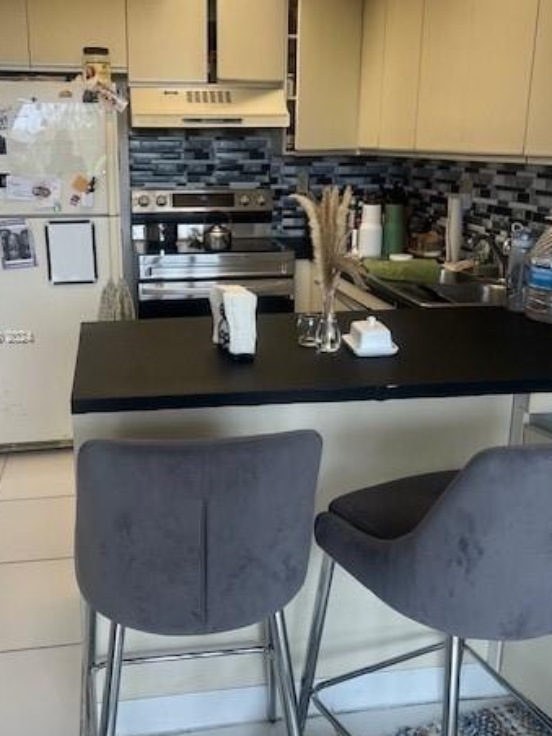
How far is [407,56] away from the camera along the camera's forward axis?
3.27 metres

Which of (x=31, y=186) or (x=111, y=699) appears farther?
(x=31, y=186)

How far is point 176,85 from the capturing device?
146 inches

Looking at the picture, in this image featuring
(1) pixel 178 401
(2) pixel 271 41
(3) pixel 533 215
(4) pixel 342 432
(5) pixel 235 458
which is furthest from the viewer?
(2) pixel 271 41

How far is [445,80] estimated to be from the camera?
9.67 feet

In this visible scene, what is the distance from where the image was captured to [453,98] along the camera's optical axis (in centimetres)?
289

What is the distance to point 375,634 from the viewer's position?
1956 millimetres

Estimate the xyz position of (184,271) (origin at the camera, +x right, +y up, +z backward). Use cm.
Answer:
(-46, 49, -377)

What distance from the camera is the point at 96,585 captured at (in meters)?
1.36

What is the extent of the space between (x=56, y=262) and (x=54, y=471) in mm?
939

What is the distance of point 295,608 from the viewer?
1899mm

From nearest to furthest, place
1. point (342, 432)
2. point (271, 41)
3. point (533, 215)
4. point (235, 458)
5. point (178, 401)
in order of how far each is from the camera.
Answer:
point (235, 458) < point (178, 401) < point (342, 432) < point (533, 215) < point (271, 41)

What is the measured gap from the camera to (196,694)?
191 centimetres

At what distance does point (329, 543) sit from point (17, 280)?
7.63ft

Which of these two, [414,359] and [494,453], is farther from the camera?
[414,359]

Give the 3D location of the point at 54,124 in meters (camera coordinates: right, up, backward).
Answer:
(-0.96, 1.05, -3.18)

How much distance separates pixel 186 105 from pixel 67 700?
2785 millimetres

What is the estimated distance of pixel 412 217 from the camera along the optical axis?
4.06 m

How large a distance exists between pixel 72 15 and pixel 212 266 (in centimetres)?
137

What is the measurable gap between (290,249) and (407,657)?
253 cm

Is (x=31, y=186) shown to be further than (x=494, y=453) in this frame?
Yes

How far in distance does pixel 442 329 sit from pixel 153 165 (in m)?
2.48

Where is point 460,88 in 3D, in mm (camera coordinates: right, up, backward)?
(690, 1050, -2836)
